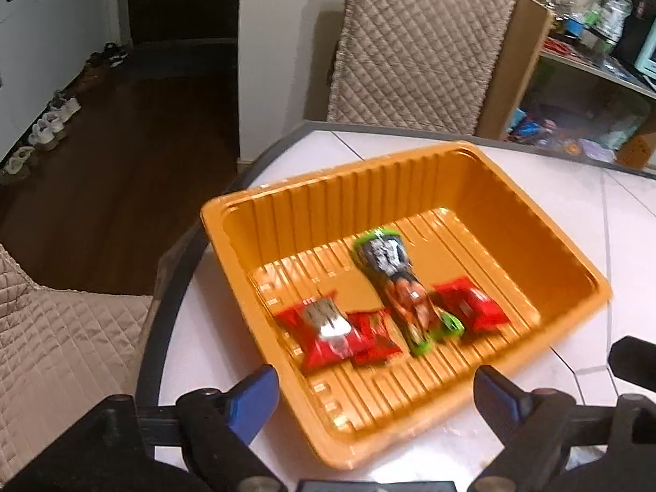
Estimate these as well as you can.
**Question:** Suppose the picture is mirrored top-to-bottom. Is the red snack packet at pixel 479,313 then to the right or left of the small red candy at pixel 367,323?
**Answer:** right

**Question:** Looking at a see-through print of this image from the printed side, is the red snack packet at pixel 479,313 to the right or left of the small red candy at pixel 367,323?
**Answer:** right

